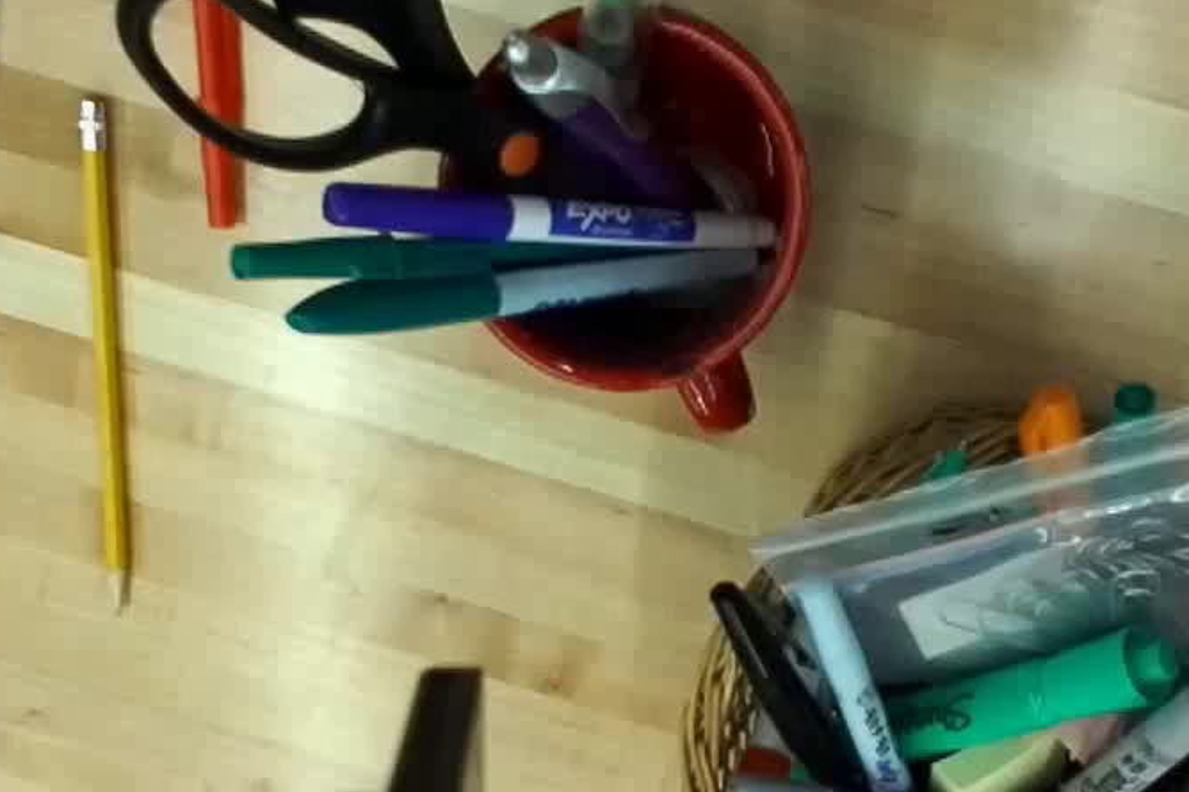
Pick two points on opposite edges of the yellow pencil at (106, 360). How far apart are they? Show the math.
Actual span ≈ 17.2 cm
Edges: (91, 98), (121, 608)
Span in pixels = √((121 - 91)² + (608 - 98)²) = 511 px
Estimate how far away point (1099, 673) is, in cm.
29.2
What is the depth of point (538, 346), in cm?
33.4
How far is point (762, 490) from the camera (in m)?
0.421
